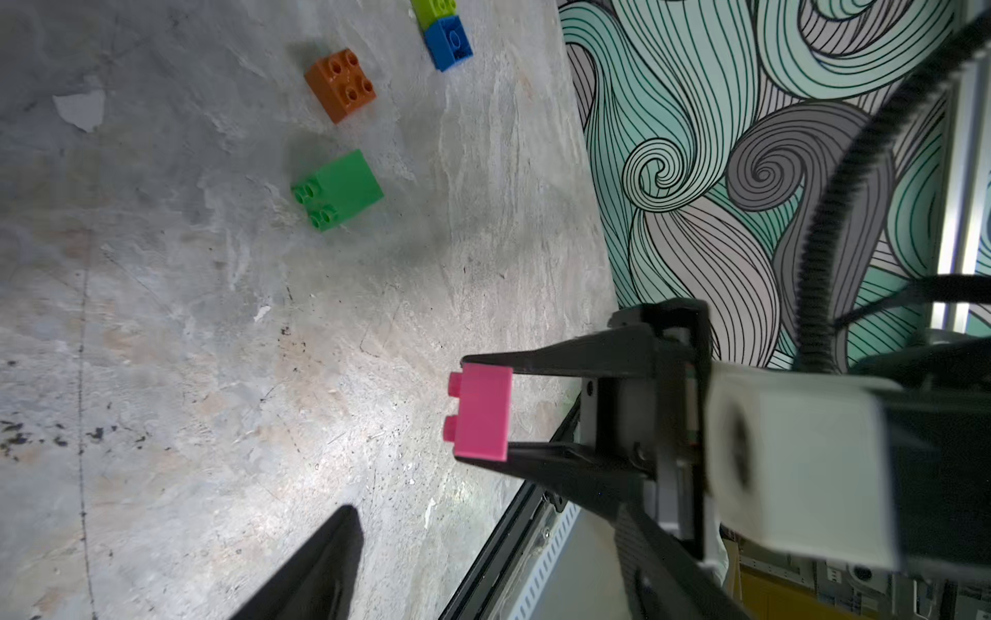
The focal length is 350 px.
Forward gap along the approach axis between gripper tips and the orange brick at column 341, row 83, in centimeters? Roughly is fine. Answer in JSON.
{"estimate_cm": 22}
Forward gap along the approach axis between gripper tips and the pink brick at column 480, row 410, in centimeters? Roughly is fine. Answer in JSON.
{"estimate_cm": 4}
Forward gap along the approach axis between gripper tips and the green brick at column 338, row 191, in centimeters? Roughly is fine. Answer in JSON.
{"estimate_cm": 17}
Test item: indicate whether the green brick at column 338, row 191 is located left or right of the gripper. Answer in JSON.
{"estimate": "left"}
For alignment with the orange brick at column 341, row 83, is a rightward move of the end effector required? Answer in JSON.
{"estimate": false}
